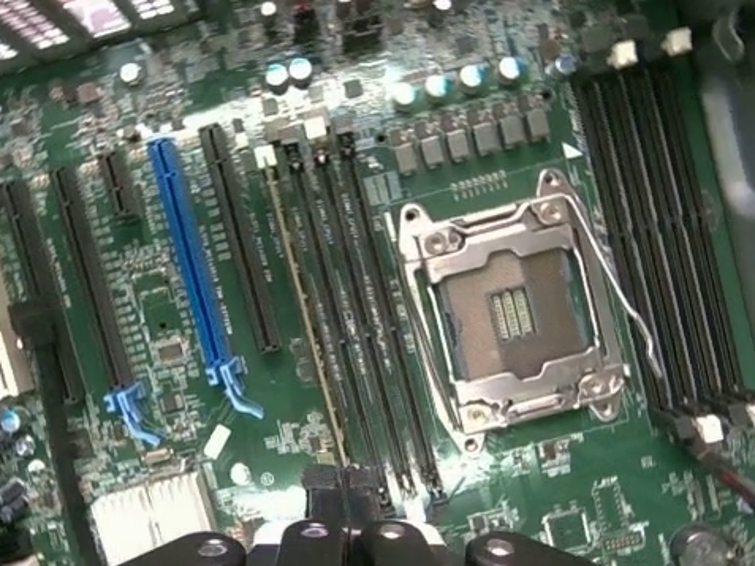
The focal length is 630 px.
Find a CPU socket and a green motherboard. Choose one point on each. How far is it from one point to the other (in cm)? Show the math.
CPU socket: pixel (510, 283), depth ≈ 24.4 cm
Green motherboard: pixel (303, 177), depth ≈ 24.1 cm
Gap in the image plane ≈ 9.1 cm
Depth gap = 24.4 - 24.1 = 0.3 cm
Distance = √(gap in the image plane² + depth gap²) = √(9.1² + 0.3²) = 9.1 cm
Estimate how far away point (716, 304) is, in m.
0.241
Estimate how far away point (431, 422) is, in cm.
25.0
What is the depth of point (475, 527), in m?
0.253
